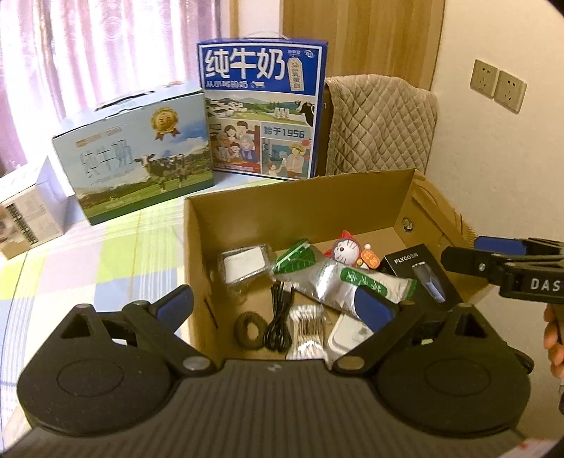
farther-by point (246, 132) vs point (313, 347): 203 millimeters.
farther-by point (414, 159) vs point (345, 53): 208 millimeters.
farther-by point (344, 154) vs point (264, 231): 250 millimeters.
depth to point (322, 66): 361 millimeters.
range point (322, 66) to point (414, 159): 494 millimeters.
Euclidean point (313, 347)–point (344, 154): 478 millimeters.
line length point (264, 231) to point (345, 53): 460 millimeters.
